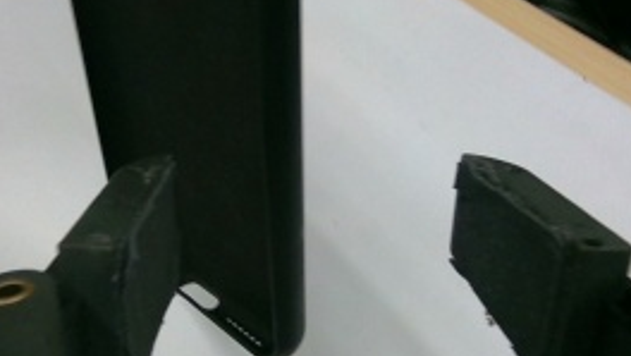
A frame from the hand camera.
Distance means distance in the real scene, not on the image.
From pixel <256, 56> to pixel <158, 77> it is 3.7 cm.
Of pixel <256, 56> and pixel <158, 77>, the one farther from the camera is pixel <158, 77>.
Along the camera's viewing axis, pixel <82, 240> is 6.5 cm out.
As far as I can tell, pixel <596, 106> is 35.7 cm from the camera.
